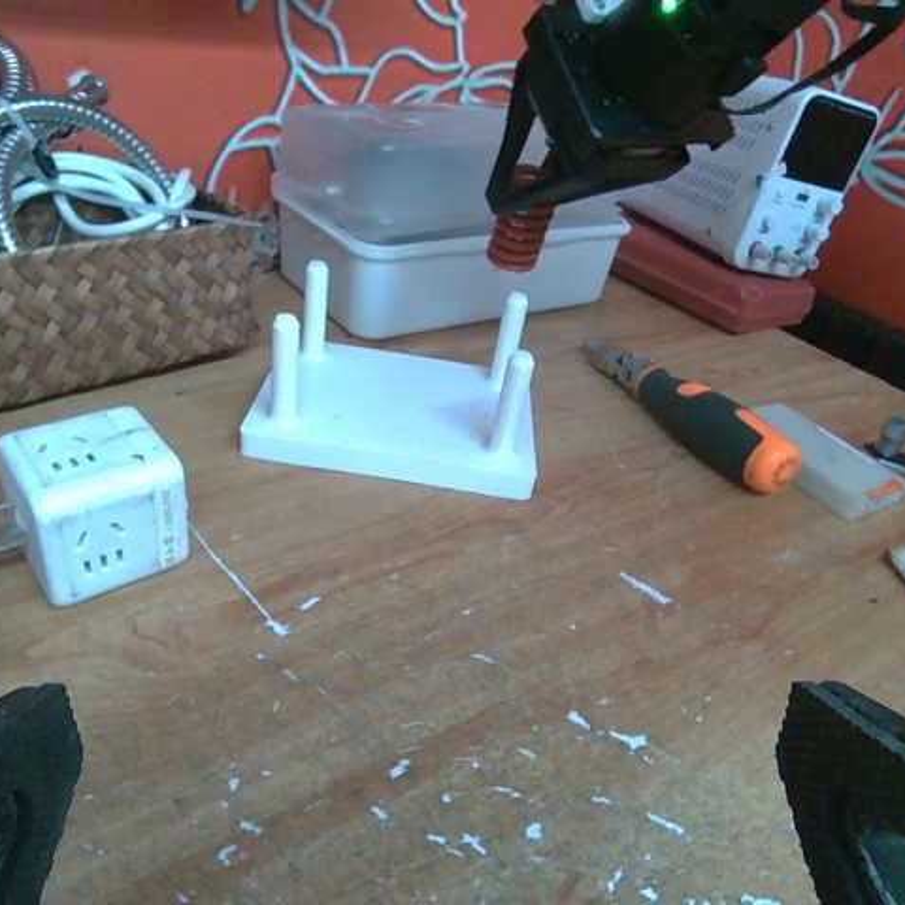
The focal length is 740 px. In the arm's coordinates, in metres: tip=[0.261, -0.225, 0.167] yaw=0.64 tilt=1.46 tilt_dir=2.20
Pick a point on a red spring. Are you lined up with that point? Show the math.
Red spring: at (519, 234)
Where the gripper would land if lowered vertically: below the picture
Error right in the picture: about 0.050 m
Error up in the picture: about 0.344 m
Picture right, in the arm's axes = (cos(yaw), sin(yaw)) = (cos(0.64), sin(0.64)) = (0.802, 0.597)
Picture up, in the arm's axes = (-sin(yaw), cos(yaw)) = (-0.597, 0.802)
Move = error right * picture right + error up * picture up = 0.050 * (0.802, 0.597) + 0.344 * (-0.597, 0.802) = (-0.165, 0.306) m
Goal = tip + move = (0.261, -0.225) + (-0.165, 0.306) = (0.096, 0.081) m
Length of the move = sqrt((-0.165)^2 + 0.306^2) = 0.348 m
Lined up (within 0.02 m)? 0.348 >= 0.02, so no
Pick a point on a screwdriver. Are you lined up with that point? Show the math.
Screwdriver: at (713, 425)
Where the gripper would land if lowered vertically: below the picture
Error right in the picture: about 0.184 m
Error up in the picture: about 0.321 m
Picture right, in the arm's axes = (cos(yaw), sin(yaw)) = (cos(0.64), sin(0.64)) = (0.802, 0.597)
Picture up, in the arm's axes = (-sin(yaw), cos(yaw)) = (-0.597, 0.802)
Move = error right * picture right + error up * picture up = 0.184 * (0.802, 0.597) + 0.321 * (-0.597, 0.802) = (-0.044, 0.367) m
Goal = tip + move = (0.261, -0.225) + (-0.044, 0.367) = (0.217, 0.142) m
Length of the move = sqrt((-0.044)^2 + 0.367^2) = 0.370 m
Lined up (within 0.02 m)? 0.370 >= 0.02, so no
